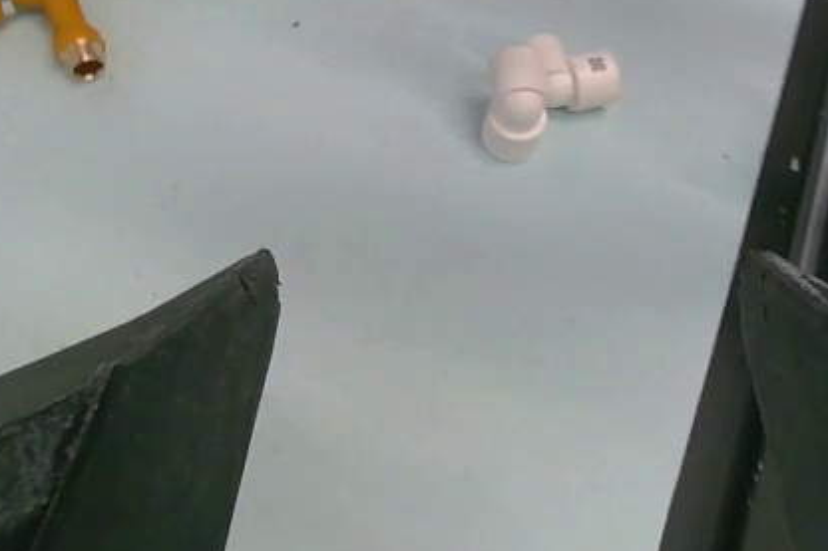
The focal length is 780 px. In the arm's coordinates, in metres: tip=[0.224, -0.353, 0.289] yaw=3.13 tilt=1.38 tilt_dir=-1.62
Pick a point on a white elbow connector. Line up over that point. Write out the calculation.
White elbow connector: pixel (536, 78)
Going straight down, the gripper lands at: (414, 483)
Error right in the picture ≈ 0.055 m
Error up in the picture ≈ 0.219 m
Picture right, in the arm's axes = (cos(yaw), sin(yaw)) = (cos(3.13), sin(3.13)) = (-1.000, 0.012)
Picture up, in the arm's axes = (-sin(yaw), cos(yaw)) = (-0.012, -1.000)
Move = error right × picture right + error up × picture up = 0.055 × (-1.000, 0.012) + 0.219 × (-0.012, -1.000) = (-0.058, -0.218) m
Goal = tip + move = (0.224, -0.353) + (-0.058, -0.218) = (0.166, -0.571) m
Distance to move = √((-0.058)² + (-0.218)²) = 0.226 m
Lined up before moving (within 0.02 m)? 0.226 ≥ 0.02, so no
